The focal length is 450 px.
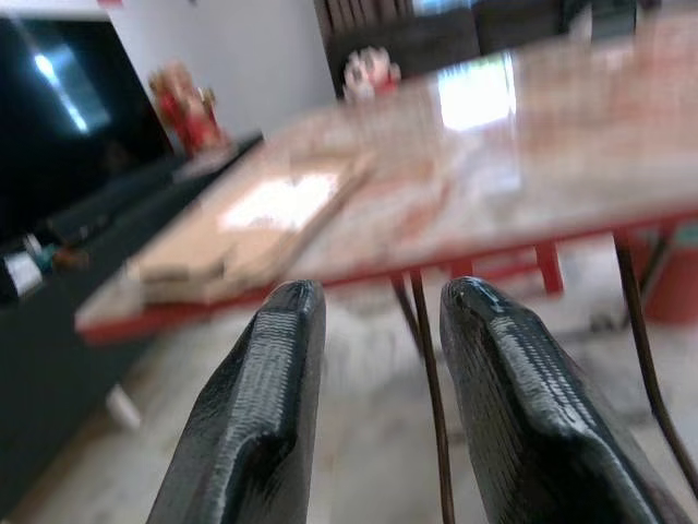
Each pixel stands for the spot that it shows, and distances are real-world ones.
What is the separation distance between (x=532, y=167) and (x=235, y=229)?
11.08 inches

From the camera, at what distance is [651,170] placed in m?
0.33

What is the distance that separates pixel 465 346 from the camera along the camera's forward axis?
0.272 ft

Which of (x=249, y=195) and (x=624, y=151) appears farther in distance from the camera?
(x=249, y=195)

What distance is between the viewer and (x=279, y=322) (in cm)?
7.1

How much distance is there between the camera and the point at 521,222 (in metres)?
0.31

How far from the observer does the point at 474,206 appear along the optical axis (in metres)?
0.36

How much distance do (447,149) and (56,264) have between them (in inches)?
39.26

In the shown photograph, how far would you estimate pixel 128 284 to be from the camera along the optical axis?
1.354 ft

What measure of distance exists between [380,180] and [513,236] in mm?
213

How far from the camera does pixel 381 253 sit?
330 mm

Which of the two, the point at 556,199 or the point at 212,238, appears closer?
the point at 556,199

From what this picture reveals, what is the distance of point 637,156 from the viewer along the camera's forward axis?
35.8cm

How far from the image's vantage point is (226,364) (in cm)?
6.7

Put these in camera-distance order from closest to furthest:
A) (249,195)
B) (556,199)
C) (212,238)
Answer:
(556,199), (212,238), (249,195)

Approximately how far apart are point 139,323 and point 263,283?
122 millimetres

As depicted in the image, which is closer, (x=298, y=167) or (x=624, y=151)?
(x=624, y=151)

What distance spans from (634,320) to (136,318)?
750 millimetres

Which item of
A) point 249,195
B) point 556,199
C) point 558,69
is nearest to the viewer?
point 556,199

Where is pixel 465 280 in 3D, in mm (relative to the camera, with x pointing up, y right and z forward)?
(-4, 24, 93)

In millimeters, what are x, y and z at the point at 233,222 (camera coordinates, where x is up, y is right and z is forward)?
(37, -119, 449)

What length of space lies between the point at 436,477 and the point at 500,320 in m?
0.98

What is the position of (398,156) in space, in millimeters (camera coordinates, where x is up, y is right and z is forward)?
(127, 58, 550)
